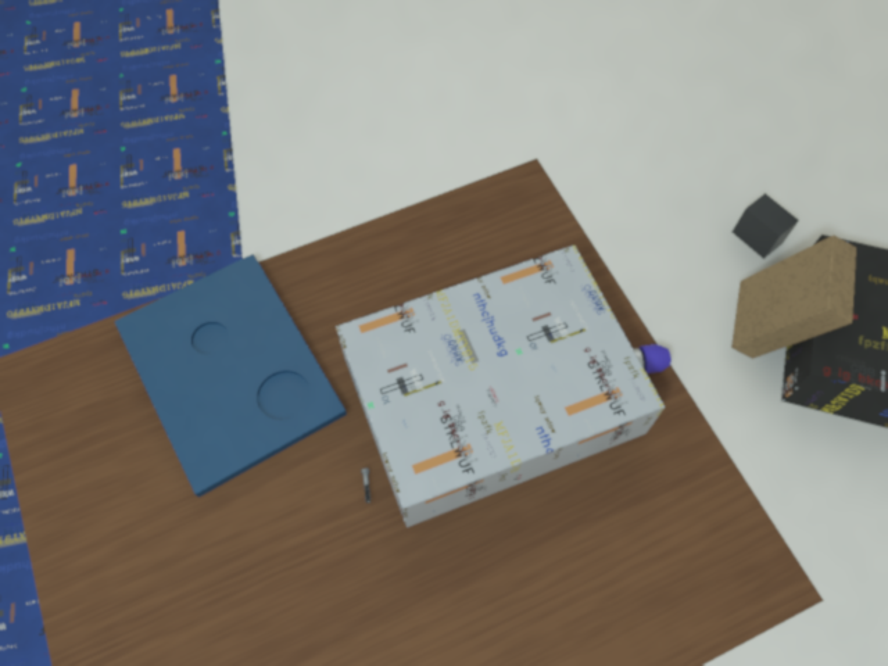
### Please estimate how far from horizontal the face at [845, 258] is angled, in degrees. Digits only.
25

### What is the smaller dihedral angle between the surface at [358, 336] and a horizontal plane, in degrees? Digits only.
0

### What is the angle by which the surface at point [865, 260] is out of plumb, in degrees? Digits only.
90

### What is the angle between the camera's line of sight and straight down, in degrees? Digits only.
27

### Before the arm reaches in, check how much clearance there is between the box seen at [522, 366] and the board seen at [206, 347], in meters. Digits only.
0.013

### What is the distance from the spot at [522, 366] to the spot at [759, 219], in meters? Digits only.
0.245

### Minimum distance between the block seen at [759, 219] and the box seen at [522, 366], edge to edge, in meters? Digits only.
0.154

